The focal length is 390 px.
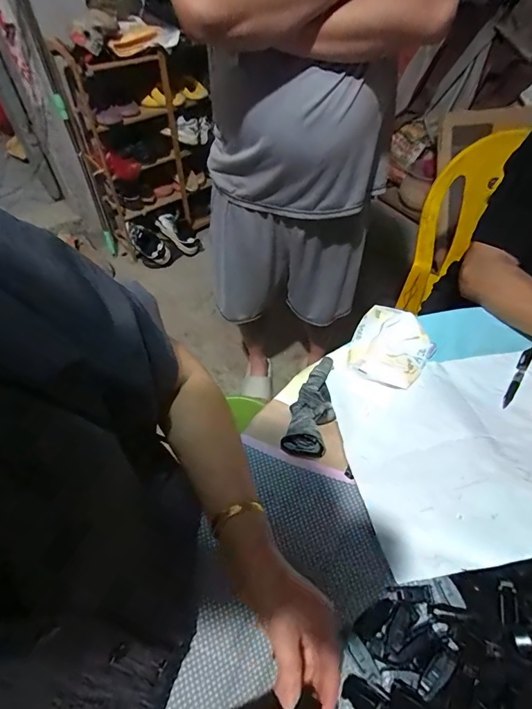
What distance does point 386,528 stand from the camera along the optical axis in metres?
0.447

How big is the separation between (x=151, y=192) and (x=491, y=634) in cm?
215.1

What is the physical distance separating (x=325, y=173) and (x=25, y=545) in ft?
2.465

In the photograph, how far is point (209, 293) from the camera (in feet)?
6.620

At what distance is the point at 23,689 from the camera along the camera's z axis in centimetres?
20.9

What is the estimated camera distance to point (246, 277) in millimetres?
1076

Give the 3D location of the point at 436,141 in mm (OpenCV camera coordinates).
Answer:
(980, -1227, 2227)

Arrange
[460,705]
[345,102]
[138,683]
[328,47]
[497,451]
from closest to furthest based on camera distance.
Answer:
1. [138,683]
2. [460,705]
3. [497,451]
4. [328,47]
5. [345,102]

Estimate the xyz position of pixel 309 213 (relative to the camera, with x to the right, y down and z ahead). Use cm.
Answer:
(9.3, -29.7, 81.4)

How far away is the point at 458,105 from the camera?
6.638 ft

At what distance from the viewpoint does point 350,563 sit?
458 millimetres

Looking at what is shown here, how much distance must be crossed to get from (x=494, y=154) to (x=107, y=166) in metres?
1.493

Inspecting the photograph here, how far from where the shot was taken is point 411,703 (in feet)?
1.182

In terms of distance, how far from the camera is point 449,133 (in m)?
2.139

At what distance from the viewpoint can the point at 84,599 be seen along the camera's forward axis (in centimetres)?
22.7

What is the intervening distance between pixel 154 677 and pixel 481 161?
150.6cm

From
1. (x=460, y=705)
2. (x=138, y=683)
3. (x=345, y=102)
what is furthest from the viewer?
(x=345, y=102)

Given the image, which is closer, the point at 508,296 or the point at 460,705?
the point at 460,705

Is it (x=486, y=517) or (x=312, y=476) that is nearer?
(x=486, y=517)

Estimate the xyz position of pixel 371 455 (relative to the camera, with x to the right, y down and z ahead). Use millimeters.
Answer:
(139, 133, 509)

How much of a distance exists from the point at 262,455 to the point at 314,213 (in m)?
0.531

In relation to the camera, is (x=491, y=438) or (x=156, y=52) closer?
(x=491, y=438)

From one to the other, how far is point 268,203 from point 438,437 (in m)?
0.579
